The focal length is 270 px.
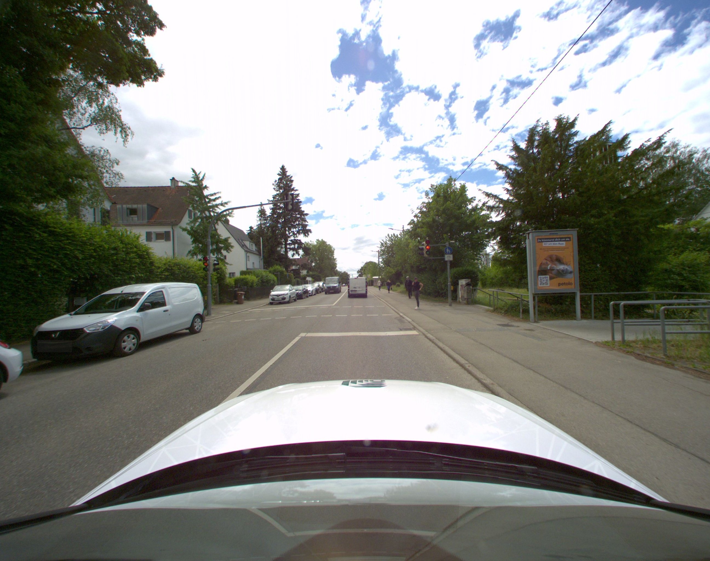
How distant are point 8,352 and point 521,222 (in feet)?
44.1

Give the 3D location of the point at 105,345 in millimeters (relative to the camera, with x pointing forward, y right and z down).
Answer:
(5970, -5732, 1465)

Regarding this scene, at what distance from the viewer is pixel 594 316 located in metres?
8.60

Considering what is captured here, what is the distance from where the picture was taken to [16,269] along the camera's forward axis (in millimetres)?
7227

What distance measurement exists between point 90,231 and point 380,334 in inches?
419

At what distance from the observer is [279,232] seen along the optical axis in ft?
164

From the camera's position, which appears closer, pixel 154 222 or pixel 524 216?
pixel 524 216

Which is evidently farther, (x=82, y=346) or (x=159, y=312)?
(x=159, y=312)

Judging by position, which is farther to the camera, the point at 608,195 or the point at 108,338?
the point at 608,195

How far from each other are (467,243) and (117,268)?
18.8 meters

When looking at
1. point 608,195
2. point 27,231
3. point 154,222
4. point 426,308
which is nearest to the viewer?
point 27,231

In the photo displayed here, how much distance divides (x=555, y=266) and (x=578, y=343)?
3546 mm

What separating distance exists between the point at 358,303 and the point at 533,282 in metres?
11.4

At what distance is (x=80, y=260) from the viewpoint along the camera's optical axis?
877 cm

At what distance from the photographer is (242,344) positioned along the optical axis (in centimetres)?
679

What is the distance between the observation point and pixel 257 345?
21.7ft

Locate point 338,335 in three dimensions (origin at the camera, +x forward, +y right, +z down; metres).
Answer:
(7.54, -0.60, 1.59)

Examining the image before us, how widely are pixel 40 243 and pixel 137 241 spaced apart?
3.44 metres

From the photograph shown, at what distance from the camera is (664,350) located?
475 cm

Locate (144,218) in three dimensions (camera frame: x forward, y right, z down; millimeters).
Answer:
(23866, -19351, -5343)

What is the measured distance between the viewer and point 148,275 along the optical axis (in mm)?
11808

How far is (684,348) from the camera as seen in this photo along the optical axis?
4.80 meters

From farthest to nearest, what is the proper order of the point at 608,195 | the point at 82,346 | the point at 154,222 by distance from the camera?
the point at 154,222 → the point at 608,195 → the point at 82,346
